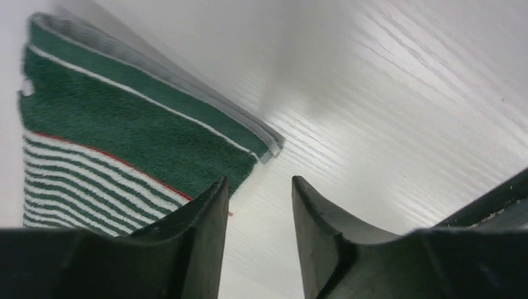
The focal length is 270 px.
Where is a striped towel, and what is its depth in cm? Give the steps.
Location: (134, 140)
Edges: (21, 119), (281, 146)
Size in pixels = √((281 - 21)² + (146 - 119)²) = 261 px
Actual size ≈ 19.4 cm
Depth = focal length × actual size / size in pixels = 270 × 19.4 / 261 = 20.1 cm
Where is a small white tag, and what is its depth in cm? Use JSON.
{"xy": [28, 90], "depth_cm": 18.3}
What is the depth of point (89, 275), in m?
0.034
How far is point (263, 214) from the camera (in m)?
0.229
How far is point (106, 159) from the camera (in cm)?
21.6
